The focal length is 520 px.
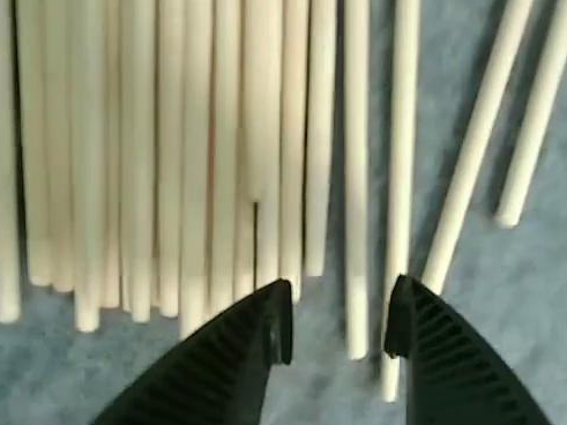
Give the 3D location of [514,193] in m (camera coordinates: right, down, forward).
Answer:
(0.064, -0.005, 0.140)

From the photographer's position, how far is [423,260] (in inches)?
5.83

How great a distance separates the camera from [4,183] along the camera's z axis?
0.462 ft

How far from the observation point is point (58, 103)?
0.448 ft

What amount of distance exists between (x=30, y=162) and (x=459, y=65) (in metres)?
0.117

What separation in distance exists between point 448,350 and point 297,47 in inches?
3.24

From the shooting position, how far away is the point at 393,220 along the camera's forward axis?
144 mm

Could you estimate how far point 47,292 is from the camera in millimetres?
152

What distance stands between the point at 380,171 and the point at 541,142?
4.5 centimetres

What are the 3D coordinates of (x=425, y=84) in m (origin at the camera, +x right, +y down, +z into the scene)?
(0.039, -0.035, 0.141)

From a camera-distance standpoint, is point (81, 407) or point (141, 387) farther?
point (81, 407)

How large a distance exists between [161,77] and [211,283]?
0.054m

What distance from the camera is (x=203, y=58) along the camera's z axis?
0.433ft

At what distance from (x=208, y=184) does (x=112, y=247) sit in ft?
0.102

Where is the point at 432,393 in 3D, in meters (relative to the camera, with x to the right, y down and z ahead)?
(0.026, 0.031, 0.089)

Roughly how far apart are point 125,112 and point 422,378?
9.5 centimetres

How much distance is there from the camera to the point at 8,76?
0.138m

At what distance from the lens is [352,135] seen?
5.45 inches

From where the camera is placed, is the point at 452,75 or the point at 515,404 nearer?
the point at 515,404

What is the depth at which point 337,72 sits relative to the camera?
5.51 inches

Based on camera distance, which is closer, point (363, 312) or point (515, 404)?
point (515, 404)
